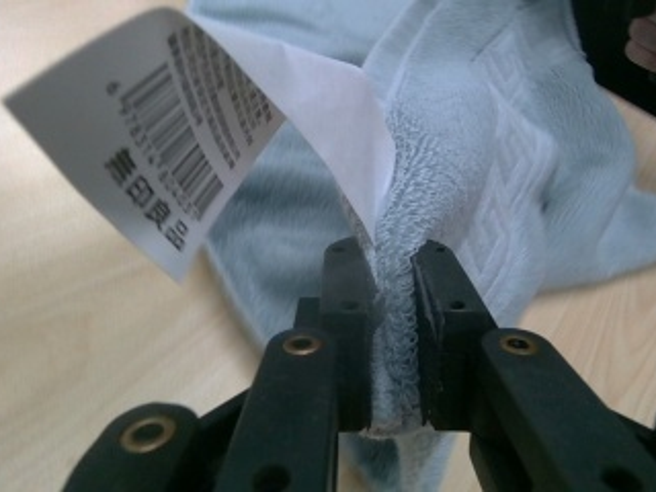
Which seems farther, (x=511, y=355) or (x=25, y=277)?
(x=25, y=277)

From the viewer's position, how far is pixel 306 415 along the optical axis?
5.6 centimetres

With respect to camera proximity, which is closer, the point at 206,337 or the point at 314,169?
the point at 206,337

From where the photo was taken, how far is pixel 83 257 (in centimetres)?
19.5

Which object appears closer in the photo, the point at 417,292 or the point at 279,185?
the point at 417,292

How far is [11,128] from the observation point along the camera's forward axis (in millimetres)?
236

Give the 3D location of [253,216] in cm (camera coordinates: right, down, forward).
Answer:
(-3.5, -1.4, 21.3)

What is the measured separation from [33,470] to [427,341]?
135 millimetres

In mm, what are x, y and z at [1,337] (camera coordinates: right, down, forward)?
(-119, 33, 164)

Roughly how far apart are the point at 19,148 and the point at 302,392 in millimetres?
236

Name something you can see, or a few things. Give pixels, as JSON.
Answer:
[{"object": "white label", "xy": [185, 124]}]

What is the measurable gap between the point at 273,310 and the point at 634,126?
474mm

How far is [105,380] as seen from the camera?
0.537 ft

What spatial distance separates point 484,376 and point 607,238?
0.901 ft

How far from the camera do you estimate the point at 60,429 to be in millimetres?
150

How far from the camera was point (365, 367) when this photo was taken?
0.078 metres

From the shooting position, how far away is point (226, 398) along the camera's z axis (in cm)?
17.1

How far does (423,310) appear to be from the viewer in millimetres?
89
